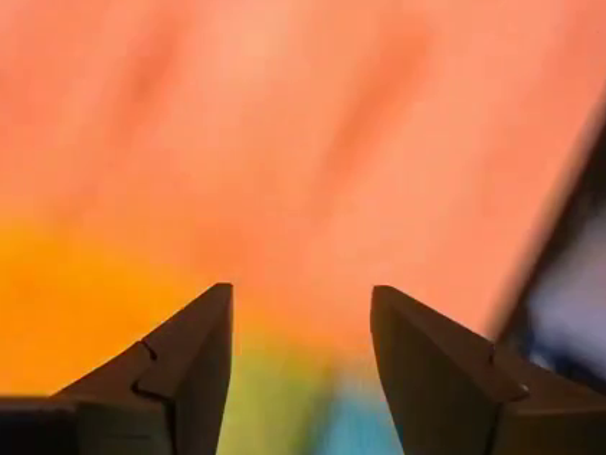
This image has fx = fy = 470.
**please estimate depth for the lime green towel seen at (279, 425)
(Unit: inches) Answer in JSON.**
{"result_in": 9.2}

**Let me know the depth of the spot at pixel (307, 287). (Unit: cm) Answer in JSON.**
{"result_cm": 22.9}

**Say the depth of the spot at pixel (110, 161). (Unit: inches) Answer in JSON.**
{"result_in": 7.7}

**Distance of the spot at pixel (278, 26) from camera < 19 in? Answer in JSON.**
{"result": true}

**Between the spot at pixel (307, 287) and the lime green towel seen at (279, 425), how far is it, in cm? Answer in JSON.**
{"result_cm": 7.1}

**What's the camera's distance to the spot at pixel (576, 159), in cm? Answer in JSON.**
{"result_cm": 26.7}

